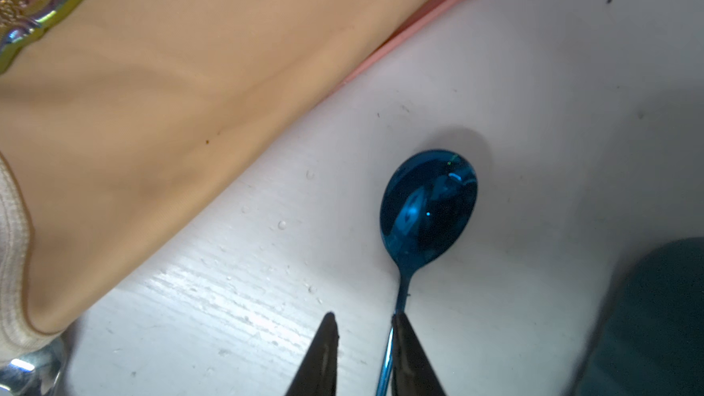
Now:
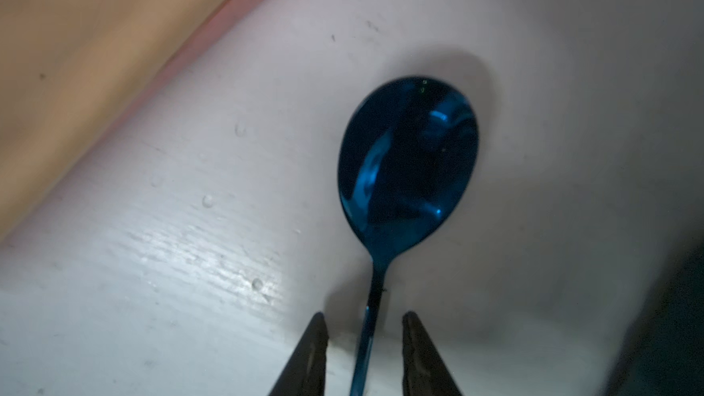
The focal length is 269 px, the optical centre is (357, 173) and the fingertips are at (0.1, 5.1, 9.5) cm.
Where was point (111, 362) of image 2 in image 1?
[193, 350]
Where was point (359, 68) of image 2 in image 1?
[394, 136]
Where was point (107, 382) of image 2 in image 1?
[187, 367]
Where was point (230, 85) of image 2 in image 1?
[306, 144]
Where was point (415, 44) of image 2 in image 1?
[435, 122]
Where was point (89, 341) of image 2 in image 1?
[177, 332]
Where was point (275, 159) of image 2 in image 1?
[333, 196]
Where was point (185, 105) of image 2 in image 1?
[274, 157]
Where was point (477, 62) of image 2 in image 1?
[477, 135]
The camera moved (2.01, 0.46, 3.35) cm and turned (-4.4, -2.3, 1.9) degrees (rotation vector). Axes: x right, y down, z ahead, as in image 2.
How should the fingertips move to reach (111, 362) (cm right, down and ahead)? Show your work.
In image 1: (193, 350)
Lens distortion: small
Corrected for the turn = (193, 350) rotated by (4.4, 2.3, -1.9) degrees = (220, 323)
Parallax in x = 220 - 111 = 109 px
Pixels from centre = 220 - 357 = -137 px
Depth = (focal length * move right - pixels from centre * move ahead) / parallax = (269 * 2.01 - (-137) * 3.35) / 109 = (540.69 - (-458.95)) / 109 = 999.64 / 109 = 9.2 cm
Right of the camera ~ -8.4 cm
Down from the camera ~ 6.0 cm
From the fingertips = (right, down, depth) - fingertips = (-8.4, 6.0, 9.2) - (0.1, 5.1, 9.5) = (-8.5, 0.9, -0.3) cm
Between the fingers? no
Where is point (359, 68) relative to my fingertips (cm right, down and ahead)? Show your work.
In image 1: (394, 136)
Lens distortion: small
Corrected for the turn = (394, 136) rotated by (4.4, 2.3, -1.9) degrees = (404, 113)
Parallax in x = 404 - 359 = 45 px
Pixels from centre = 404 - 357 = 47 px
Depth = (focal length * move right - pixels from centre * move ahead) / parallax = (269 * 2.01 - 47 * 3.35) / 45 = (540.69 - 157.45) / 45 = 383.24 / 45 = 8.5 cm
Right of the camera ~ 0.0 cm
Down from the camera ~ -3.1 cm
From the fingertips = (right, down, depth) - fingertips = (0.0, -3.1, 8.5) - (0.1, 5.1, 9.5) = (-0.1, -8.2, -1.0) cm
Between the fingers? no
